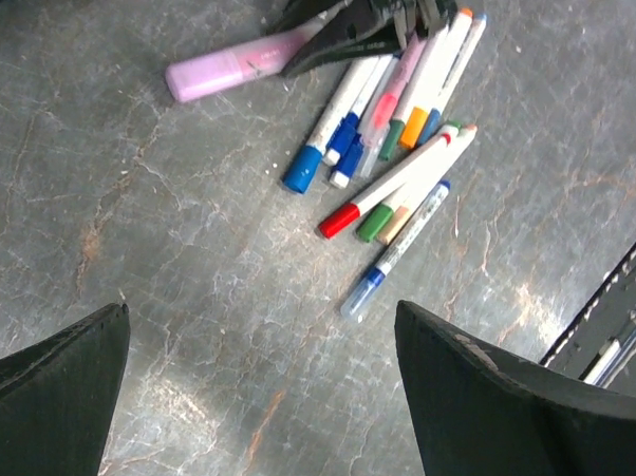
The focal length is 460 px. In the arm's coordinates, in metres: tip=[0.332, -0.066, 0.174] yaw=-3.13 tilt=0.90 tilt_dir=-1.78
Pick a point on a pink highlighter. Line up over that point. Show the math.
Pink highlighter: at (207, 74)
Spot straight below the gripper: (196, 278)
Gap right in the image ≈ 0.004 m
Gap up in the image ≈ 0.129 m
Image right, in the arm's axes = (cos(yaw), sin(yaw)) = (cos(-3.13), sin(-3.13)) = (-1.000, -0.012)
Image up, in the arm's axes = (-sin(yaw), cos(yaw)) = (0.012, -1.000)
Move = gap right * image right + gap up * image up = 0.004 * (-1.000, -0.012) + 0.129 * (0.012, -1.000) = (-0.002, -0.129) m
New position = tip + move = (0.332, -0.066) + (-0.002, -0.129) = (0.330, -0.195) m
Distance to move = sqrt((-0.002)^2 + (-0.129)^2) = 0.129 m
Lined up before the move (within 0.02 m)? 0.129 >= 0.02, so no
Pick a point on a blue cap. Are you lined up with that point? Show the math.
Blue cap: at (297, 178)
Spot straight below the gripper: (196, 278)
Gap right in the image ≈ 0.068 m
Gap up in the image ≈ 0.068 m
Image right, in the arm's axes = (cos(yaw), sin(yaw)) = (cos(-3.13), sin(-3.13)) = (-1.000, -0.012)
Image up, in the arm's axes = (-sin(yaw), cos(yaw)) = (0.012, -1.000)
Move = gap right * image right + gap up * image up = 0.068 * (-1.000, -0.012) + 0.068 * (0.012, -1.000) = (-0.067, -0.069) m
New position = tip + move = (0.332, -0.066) + (-0.067, -0.069) = (0.265, -0.135) m
Distance to move = sqrt((-0.067)^2 + (-0.069)^2) = 0.096 m
Lined up (within 0.02 m)? 0.096 >= 0.02, so no
